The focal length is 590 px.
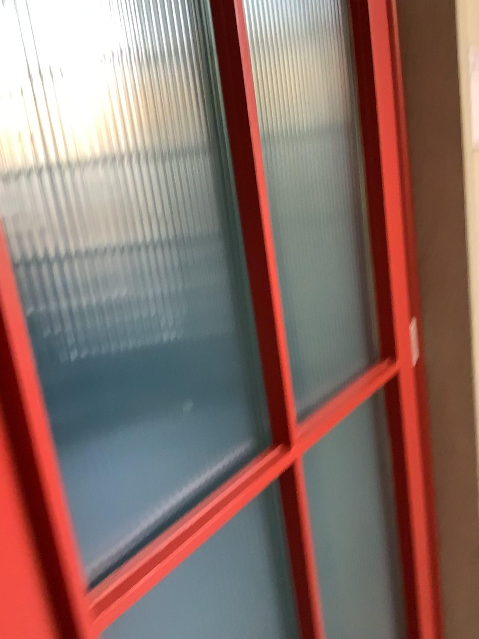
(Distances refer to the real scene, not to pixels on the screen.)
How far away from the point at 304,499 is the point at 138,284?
448 mm

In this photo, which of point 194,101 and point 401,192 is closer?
point 194,101

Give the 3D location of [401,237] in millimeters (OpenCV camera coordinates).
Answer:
(329, -168, 1201)

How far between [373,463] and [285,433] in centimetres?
51

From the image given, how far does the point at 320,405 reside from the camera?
1005 millimetres

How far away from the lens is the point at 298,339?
52.7 inches

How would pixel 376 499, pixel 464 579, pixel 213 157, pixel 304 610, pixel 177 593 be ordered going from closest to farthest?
pixel 177 593, pixel 213 157, pixel 304 610, pixel 376 499, pixel 464 579

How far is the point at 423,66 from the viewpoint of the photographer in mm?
1177

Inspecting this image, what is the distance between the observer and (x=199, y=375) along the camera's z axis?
2.55ft

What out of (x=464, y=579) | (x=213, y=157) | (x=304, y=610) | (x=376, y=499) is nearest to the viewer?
(x=213, y=157)

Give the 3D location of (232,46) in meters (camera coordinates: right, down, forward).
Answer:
(-0.01, -0.34, 0.73)

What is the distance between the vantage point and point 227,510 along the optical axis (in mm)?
744

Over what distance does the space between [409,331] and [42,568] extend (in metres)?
0.89

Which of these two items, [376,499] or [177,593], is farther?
[376,499]

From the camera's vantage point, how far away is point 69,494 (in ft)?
2.03

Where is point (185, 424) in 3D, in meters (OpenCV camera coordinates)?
(-0.07, 0.13, 0.76)

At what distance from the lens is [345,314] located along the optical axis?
1.40m

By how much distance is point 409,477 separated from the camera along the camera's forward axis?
4.13 ft

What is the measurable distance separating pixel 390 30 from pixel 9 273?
98 centimetres

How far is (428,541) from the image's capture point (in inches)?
56.4

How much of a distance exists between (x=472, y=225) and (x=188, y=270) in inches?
39.7

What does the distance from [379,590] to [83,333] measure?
1003mm
